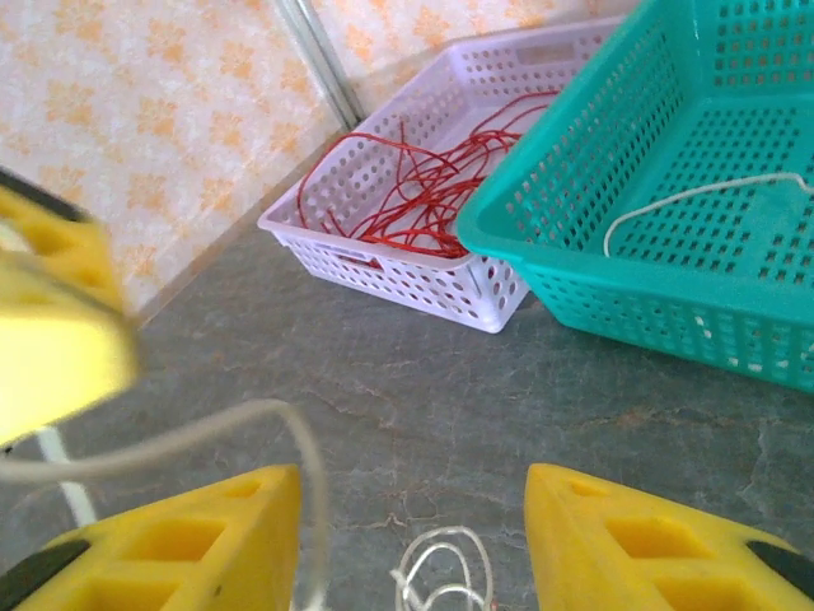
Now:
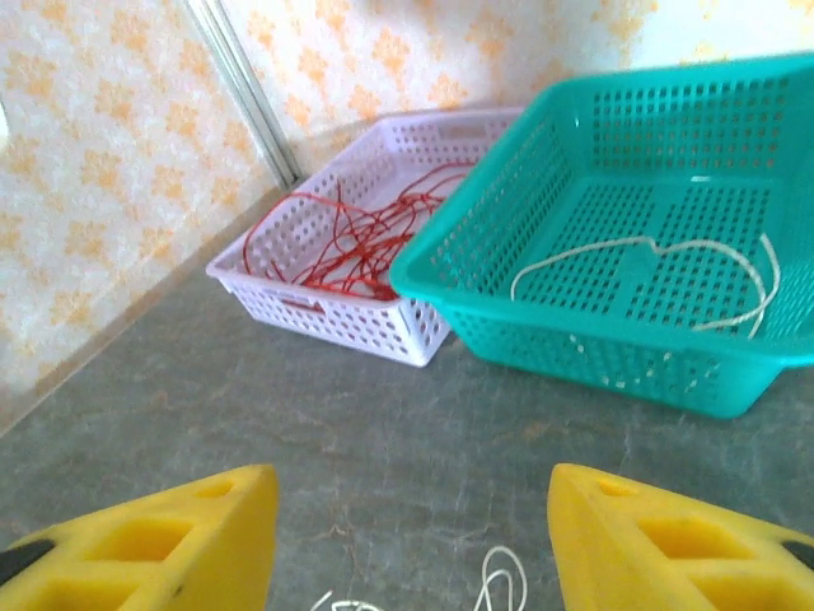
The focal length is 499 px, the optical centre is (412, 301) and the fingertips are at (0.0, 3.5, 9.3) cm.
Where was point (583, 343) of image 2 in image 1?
[698, 312]
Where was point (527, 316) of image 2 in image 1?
[622, 276]
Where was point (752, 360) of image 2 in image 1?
out of view
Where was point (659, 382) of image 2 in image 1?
[807, 366]
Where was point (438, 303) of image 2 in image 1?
[512, 260]
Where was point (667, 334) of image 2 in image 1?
out of view
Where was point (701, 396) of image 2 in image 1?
out of view
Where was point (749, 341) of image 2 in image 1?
out of view
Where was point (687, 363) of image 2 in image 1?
out of view
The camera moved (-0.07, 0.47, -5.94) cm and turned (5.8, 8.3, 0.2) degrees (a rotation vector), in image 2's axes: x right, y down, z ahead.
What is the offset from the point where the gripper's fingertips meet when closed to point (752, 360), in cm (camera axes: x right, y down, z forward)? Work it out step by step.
Same point in image 1: out of view, so can't triangulate
Depth by eye ≈ 22.4 cm
Right of the camera ≈ 15.5 cm
Down from the camera ≈ 2.7 cm
Offset = (right, down, depth) - fingertips = (15.5, 2.7, 22.4) - (0.0, 3.5, 9.3) = (15.5, -0.8, 13.1) cm
Would closing now pinch that exact spot? no
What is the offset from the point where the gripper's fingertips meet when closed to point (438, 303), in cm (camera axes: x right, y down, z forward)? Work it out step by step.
Same point in image 1: (512, 260)
Lens distortion: small
Corrected for the turn = (512, 260) rotated by (-5.8, -8.3, -0.2) degrees = (438, 311)
Disparity in y = 311 - 303 = 8 px, too small to triangulate
Depth by eye ≈ 32.1 cm
Right of the camera = (x - centre x) * depth / focal length = (438 - 412) * 32.1 / 499 = 1.7 cm
Down from the camera = (y - centre y) * depth / focal length = (303 - 301) * 32.1 / 499 = 0.1 cm
Offset = (right, down, depth) - fingertips = (1.7, 0.1, 32.1) - (0.0, 3.5, 9.3) = (1.7, -3.4, 22.8) cm
Would closing now pinch that exact spot? no
